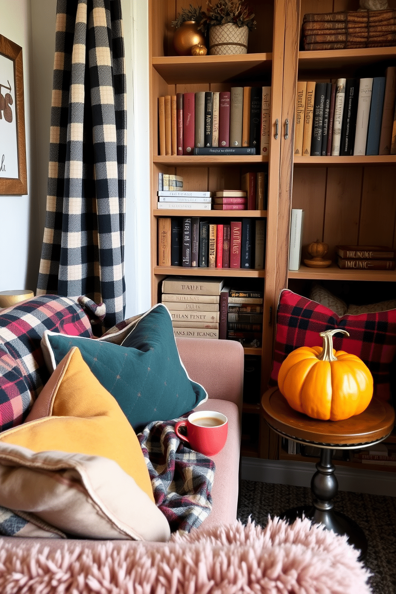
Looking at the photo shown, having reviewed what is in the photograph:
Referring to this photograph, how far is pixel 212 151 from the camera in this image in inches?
76.1

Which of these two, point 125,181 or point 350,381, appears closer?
point 350,381

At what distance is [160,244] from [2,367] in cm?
121

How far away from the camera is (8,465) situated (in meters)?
0.62

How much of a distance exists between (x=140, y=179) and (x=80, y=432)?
134cm

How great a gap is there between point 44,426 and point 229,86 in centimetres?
184

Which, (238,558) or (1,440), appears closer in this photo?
(238,558)

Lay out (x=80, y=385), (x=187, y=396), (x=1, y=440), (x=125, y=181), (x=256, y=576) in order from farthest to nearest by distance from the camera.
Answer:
(x=125, y=181), (x=187, y=396), (x=80, y=385), (x=1, y=440), (x=256, y=576)

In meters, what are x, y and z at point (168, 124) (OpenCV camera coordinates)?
(-0.13, -0.72, 1.97)

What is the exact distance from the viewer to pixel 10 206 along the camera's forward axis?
1627 millimetres

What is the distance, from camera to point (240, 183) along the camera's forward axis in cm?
216

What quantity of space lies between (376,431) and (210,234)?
1044 millimetres

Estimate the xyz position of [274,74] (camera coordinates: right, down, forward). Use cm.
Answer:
(29, -84, 177)

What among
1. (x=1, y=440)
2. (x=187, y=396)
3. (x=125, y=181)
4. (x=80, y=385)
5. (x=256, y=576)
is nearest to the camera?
(x=256, y=576)

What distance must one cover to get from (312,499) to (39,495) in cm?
156

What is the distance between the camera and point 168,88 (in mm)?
2162

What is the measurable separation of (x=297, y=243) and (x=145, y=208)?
0.64 meters

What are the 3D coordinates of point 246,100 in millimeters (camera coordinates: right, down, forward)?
(197, -797, 1905)

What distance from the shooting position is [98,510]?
0.59m

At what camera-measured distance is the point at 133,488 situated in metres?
0.66

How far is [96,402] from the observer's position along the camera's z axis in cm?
89

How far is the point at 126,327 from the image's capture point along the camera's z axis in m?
1.43

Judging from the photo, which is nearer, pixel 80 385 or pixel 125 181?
pixel 80 385
